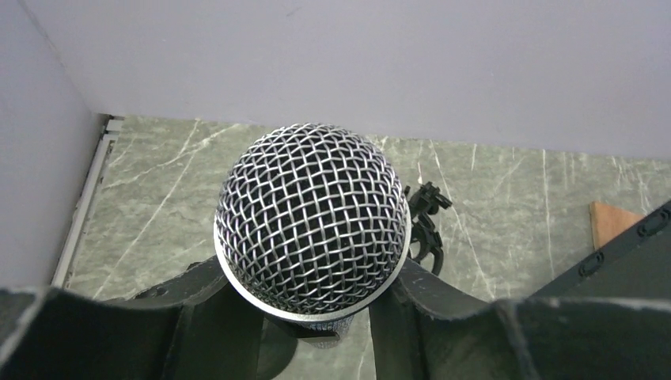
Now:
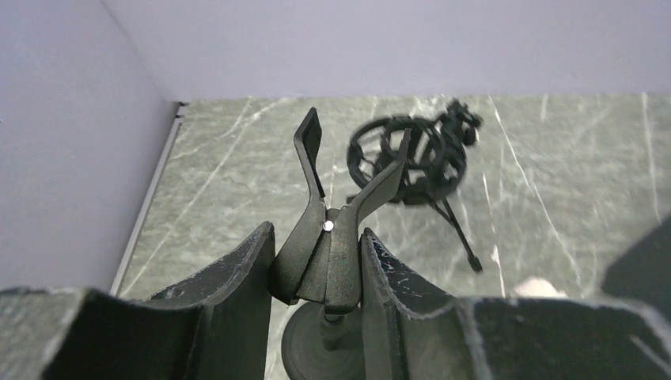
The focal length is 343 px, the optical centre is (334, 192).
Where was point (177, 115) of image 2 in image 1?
[106, 130]
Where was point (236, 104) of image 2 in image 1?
[181, 126]
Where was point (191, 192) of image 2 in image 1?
[134, 229]
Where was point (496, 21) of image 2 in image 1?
[447, 84]
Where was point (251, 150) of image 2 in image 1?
[201, 181]
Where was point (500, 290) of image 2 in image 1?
hidden
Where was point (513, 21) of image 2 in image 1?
[461, 87]
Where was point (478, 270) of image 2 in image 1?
hidden
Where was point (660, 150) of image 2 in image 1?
[553, 201]
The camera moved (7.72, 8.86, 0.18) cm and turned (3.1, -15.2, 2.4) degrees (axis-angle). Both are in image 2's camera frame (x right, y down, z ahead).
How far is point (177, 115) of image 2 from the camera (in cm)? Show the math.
Match in image 1: (106, 130)
Lens distortion: small
Without the rotation = (106, 130) rotated by (-3.1, 15.2, -2.4) degrees = (219, 162)
Parallax in y = 162 - 115 = 47 px
Pixels from centre = 162 - 192 = -30 px
Depth = (focal length * move down - pixels from centre * move ahead) / parallax = (343 * 8.86 - (-30) * 0.18) / 47 = (3038.98 - (-5.4)) / 47 = 3044.38 / 47 = 64.8 cm
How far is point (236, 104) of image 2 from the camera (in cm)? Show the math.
Match in image 1: (181, 126)
Lens distortion: small
Without the rotation = (181, 126) rotated by (-3.1, 15.2, -2.4) degrees = (279, 154)
Parallax in y = 154 - 104 = 50 px
Pixels from centre = 154 - 192 = -38 px
Depth = (focal length * move down - pixels from centre * move ahead) / parallax = (343 * 8.86 - (-38) * 0.18) / 50 = (3038.98 - (-6.84)) / 50 = 3045.82 / 50 = 60.9 cm
